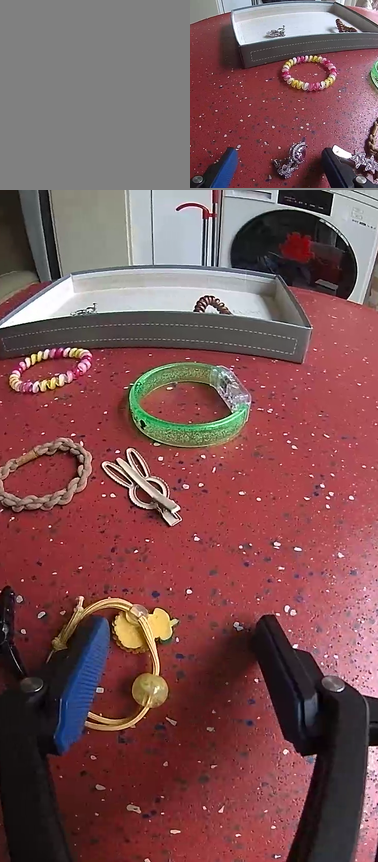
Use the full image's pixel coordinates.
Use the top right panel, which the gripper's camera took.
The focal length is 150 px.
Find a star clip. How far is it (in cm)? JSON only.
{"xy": [367, 162], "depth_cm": 10.9}
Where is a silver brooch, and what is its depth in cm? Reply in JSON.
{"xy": [276, 32], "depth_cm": 24.4}
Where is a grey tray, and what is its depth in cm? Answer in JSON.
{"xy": [310, 48], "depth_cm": 20.1}
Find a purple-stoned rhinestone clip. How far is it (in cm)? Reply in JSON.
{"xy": [292, 159], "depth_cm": 11.1}
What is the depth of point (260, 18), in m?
0.32
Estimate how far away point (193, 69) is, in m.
0.21
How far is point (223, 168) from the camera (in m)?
0.09
